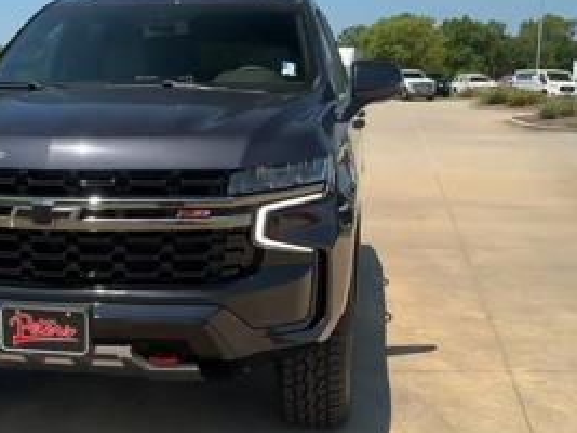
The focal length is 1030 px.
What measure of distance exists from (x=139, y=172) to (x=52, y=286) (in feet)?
1.66

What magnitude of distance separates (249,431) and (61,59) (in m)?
2.00

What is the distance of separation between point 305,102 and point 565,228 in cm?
613

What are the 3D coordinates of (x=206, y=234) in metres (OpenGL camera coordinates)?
(-0.28, -0.06, -3.45)

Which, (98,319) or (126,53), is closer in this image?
(98,319)

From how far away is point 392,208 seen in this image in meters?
11.1

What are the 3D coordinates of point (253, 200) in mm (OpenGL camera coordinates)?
(-116, 54, -3448)

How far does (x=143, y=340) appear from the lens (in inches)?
135

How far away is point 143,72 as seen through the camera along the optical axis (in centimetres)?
472

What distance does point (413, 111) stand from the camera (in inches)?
1477

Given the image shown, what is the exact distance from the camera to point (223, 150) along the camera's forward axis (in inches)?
136

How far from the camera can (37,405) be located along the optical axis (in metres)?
4.48

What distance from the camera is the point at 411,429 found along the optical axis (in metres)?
4.34

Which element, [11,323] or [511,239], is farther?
[511,239]

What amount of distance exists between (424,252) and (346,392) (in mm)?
4474

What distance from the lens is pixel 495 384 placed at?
5000mm

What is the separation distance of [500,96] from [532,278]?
121 ft

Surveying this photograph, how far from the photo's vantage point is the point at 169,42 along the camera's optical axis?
489cm

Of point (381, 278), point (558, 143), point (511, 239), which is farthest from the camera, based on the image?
point (558, 143)

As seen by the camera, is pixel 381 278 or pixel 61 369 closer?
pixel 61 369

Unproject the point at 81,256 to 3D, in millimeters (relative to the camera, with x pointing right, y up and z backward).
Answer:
(-706, -136, -3466)

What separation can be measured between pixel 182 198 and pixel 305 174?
0.46 m

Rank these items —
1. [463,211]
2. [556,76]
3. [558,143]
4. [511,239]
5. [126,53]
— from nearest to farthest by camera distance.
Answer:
[126,53], [511,239], [463,211], [558,143], [556,76]
